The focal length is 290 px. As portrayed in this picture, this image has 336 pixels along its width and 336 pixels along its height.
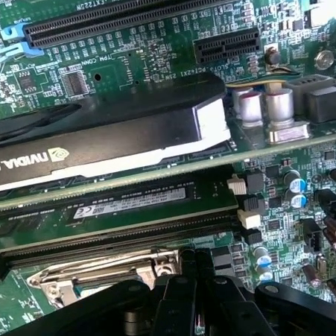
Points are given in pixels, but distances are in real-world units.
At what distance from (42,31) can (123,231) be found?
0.10 m

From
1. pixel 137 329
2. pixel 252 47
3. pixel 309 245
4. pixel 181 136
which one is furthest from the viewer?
pixel 309 245

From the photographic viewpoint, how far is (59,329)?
0.248 feet

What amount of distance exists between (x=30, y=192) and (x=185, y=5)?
8.6 cm

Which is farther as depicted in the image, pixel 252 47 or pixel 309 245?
pixel 309 245

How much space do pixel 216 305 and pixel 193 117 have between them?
58 millimetres

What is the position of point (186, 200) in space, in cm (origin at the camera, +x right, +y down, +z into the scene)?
(0.8, 1.4, 13.1)

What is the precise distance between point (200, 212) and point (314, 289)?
120mm

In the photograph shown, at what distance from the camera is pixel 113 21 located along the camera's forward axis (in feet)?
0.37

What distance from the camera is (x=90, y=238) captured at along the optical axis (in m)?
0.16

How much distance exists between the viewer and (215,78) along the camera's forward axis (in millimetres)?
89

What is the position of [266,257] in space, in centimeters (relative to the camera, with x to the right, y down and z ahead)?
(5.5, 5.0, 16.4)

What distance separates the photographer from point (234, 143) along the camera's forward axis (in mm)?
74

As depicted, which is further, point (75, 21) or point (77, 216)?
point (77, 216)

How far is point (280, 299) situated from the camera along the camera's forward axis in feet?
0.30

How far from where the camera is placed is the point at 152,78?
13.1cm

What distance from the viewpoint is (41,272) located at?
179 mm

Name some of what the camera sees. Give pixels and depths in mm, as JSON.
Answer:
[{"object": "metal-framed socket", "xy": [105, 273], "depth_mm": 173}]
